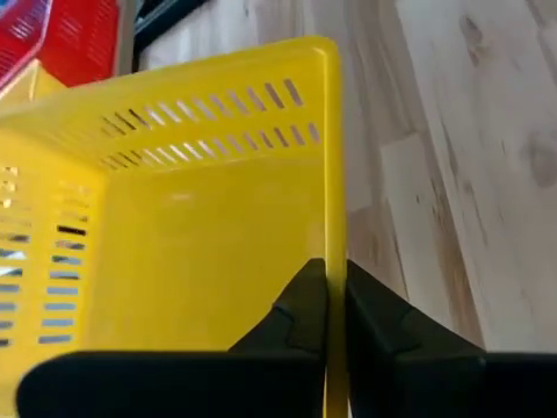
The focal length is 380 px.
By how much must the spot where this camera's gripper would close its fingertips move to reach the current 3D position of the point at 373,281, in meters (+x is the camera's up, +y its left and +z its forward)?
(0.003, -0.005, -0.021)

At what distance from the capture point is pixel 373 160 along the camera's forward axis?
32.3 centimetres

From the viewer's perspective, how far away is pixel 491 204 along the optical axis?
0.835 feet

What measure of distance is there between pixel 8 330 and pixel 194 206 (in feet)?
0.324

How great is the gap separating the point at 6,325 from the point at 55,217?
53mm

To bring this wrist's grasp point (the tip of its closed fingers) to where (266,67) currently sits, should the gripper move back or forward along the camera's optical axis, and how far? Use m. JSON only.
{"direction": "forward", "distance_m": 0.029}

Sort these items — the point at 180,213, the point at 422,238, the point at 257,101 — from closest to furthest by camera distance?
the point at 257,101 < the point at 180,213 < the point at 422,238

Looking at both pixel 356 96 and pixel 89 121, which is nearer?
pixel 89 121

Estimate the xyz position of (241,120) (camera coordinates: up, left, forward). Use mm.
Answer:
(38, 15, 164)

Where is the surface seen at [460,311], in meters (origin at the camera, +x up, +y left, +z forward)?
(-0.071, -0.125, 0.250)

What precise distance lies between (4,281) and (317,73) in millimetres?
166

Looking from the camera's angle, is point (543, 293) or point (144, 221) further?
point (543, 293)

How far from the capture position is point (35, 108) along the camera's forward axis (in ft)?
0.566

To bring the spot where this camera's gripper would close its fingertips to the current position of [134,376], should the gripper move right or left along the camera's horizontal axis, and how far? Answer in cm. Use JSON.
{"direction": "left", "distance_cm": 3.1}

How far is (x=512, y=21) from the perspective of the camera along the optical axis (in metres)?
0.279

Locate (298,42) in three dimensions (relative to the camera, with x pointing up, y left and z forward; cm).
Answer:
(5.8, -0.7, 13.1)

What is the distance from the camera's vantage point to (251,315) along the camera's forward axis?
0.168 meters

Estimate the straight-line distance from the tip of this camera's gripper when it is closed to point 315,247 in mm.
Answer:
57

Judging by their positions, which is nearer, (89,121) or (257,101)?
(257,101)

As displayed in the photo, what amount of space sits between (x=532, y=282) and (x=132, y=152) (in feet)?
0.817

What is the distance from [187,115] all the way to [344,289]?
11.2cm

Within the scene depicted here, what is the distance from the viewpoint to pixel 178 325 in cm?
18.0

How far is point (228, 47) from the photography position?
19.77 inches

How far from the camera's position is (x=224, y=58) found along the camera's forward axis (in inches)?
5.51

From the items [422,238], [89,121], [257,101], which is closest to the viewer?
[257,101]

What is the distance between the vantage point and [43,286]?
18.9cm

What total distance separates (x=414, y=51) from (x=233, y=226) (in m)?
0.249
